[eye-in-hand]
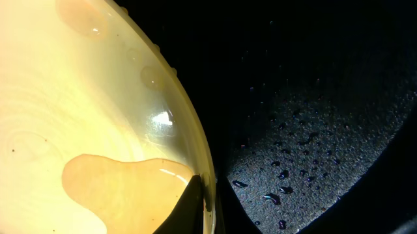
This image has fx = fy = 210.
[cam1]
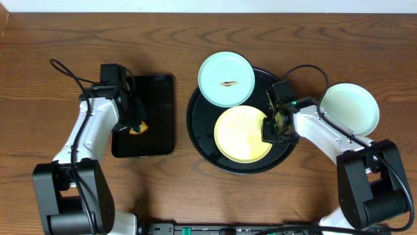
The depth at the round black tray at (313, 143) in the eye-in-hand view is 86 millimetres.
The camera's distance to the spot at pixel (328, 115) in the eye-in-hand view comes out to 81 millimetres.
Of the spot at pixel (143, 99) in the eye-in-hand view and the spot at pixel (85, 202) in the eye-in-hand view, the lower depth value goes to the spot at pixel (143, 99) in the eye-in-hand view.
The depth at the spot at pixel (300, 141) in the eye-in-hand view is 87 millimetres.
